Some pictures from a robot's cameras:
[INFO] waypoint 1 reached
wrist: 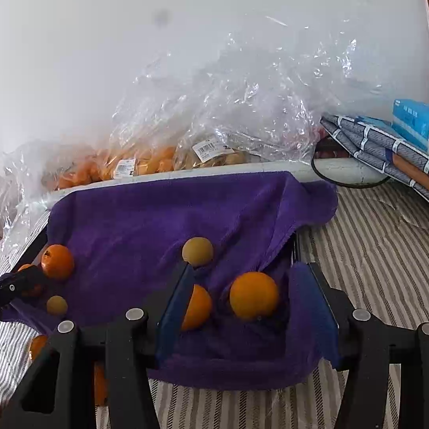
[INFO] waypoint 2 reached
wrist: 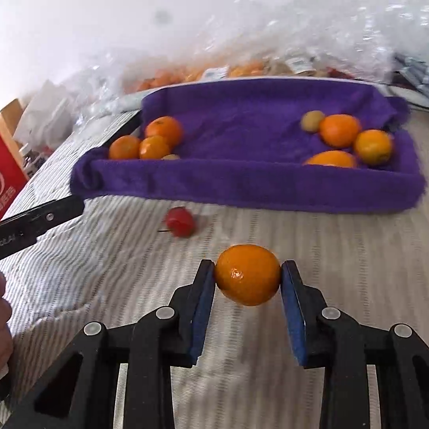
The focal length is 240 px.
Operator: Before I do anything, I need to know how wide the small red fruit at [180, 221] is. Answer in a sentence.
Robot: I'd say 1.1 inches.
